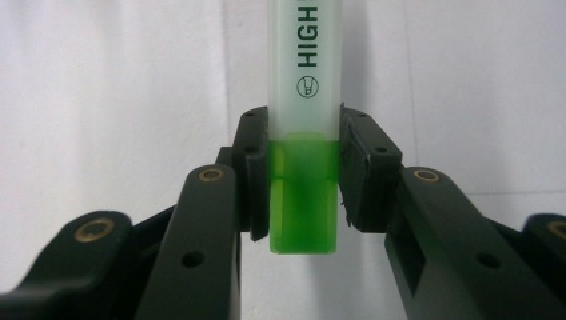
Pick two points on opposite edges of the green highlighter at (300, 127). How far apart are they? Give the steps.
Physical size ≈ 2.2 cm
Edges: (268, 127), (339, 127)
Size in pixels = 339 - 268 = 71 px
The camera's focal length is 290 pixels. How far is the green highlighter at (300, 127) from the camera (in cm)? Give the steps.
Depth = focal length · physical size / size in pixels = 290 · 2.2 / 71 = 9.0 cm
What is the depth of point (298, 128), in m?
0.090
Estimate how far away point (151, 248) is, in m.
0.068
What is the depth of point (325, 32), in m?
0.087
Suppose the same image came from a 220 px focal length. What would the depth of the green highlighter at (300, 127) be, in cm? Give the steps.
Depth = focal length · physical size / size in pixels = 220 · 2.2 / 71 = 6.8 cm
